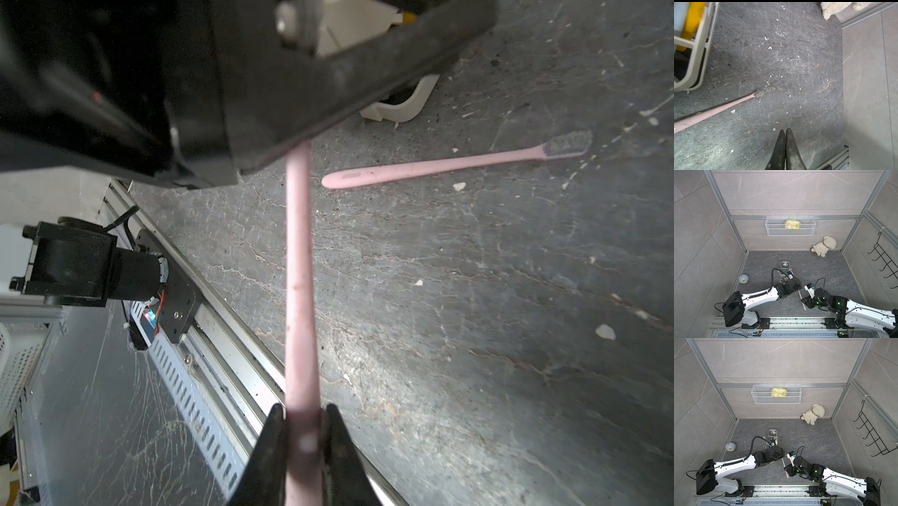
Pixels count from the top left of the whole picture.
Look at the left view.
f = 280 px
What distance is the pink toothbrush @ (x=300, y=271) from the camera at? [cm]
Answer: Looks like 8.6 centimetres.
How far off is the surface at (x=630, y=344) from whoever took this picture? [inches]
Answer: It's 6.4 inches away.
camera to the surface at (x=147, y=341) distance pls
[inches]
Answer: The surface at (x=147, y=341) sits about 14.6 inches away.
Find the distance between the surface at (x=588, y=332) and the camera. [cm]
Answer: Close to 17.1 centimetres.
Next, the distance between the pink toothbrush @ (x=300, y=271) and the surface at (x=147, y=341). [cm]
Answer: Around 39.7 centimetres, point to point.
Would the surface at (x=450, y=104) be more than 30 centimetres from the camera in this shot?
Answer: no
